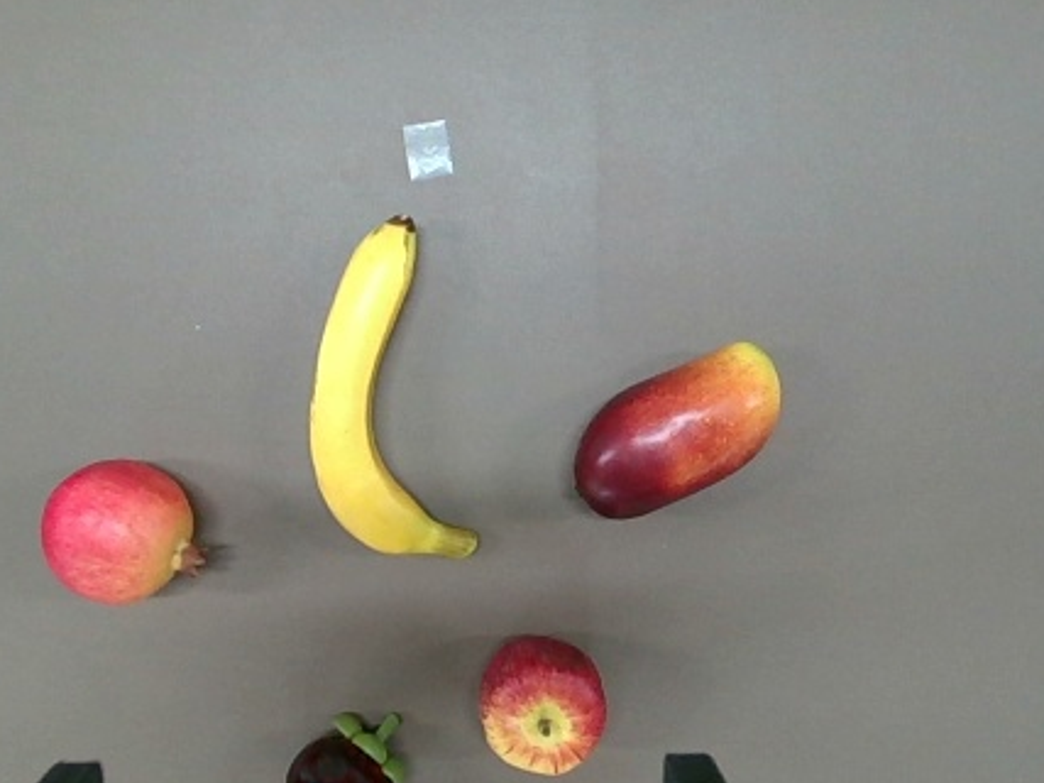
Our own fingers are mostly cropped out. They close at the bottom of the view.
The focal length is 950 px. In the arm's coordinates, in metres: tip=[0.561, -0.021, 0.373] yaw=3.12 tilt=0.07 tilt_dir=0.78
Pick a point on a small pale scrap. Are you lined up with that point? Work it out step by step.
Small pale scrap: at (431, 150)
Where the gripper would land: (464, 440)
Gap right in the picture ≈ -0.015 m
Gap up in the picture ≈ 0.161 m
Picture right, in the arm's axes = (cos(yaw), sin(yaw)) = (cos(3.12), sin(3.12)) = (-1.000, 0.022)
Picture up, in the arm's axes = (-sin(yaw), cos(yaw)) = (-0.022, -1.000)
Move = gap right * picture right + gap up * picture up = -0.015 * (-1.000, 0.022) + 0.161 * (-0.022, -1.000) = (0.011, -0.161) m
Goal = tip + move = (0.561, -0.021) + (0.011, -0.161) = (0.572, -0.182) m
Length of the move = sqrt(0.011^2 + (-0.161)^2) = 0.161 m
Lined up (within 0.02 m)? 0.161 >= 0.02, so no
